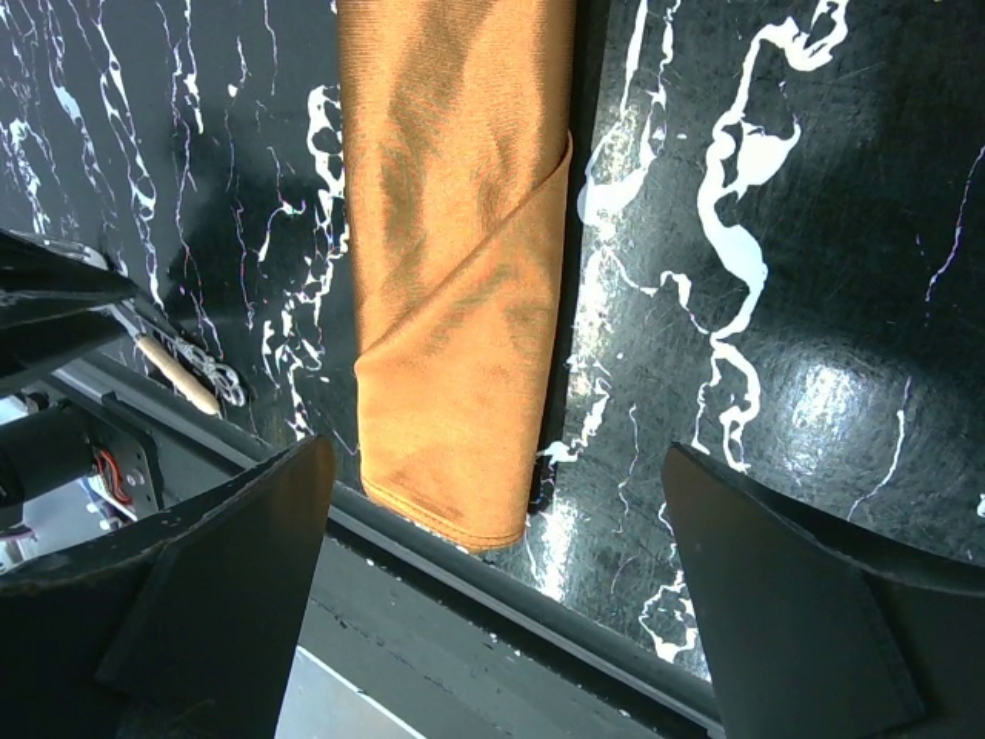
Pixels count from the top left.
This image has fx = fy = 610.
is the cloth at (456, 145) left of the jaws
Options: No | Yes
Yes
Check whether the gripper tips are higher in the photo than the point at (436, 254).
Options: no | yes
no
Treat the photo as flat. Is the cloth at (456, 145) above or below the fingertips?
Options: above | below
above
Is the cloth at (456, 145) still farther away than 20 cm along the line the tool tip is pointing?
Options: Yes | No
No
